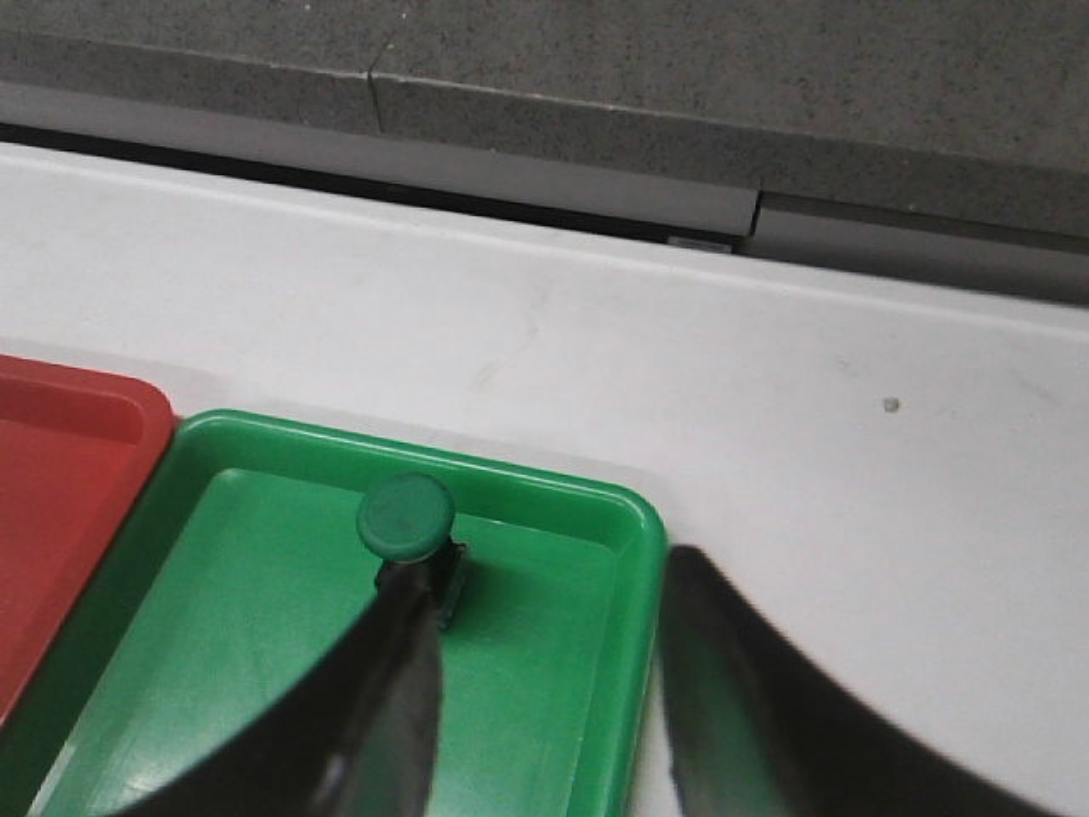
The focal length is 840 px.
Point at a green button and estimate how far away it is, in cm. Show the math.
Location: (405, 514)
Edges: (358, 518), (453, 518)
Apparent size = 453 - 358 = 95 px
True size ≈ 3.7 cm
Depth = focal length × true size / apparent size = 840 × 3.7 / 95 = 32.7 cm
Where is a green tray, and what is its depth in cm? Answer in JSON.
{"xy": [235, 571], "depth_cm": 39.9}
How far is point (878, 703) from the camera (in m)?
0.359
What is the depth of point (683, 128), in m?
0.445
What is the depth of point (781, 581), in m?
0.392
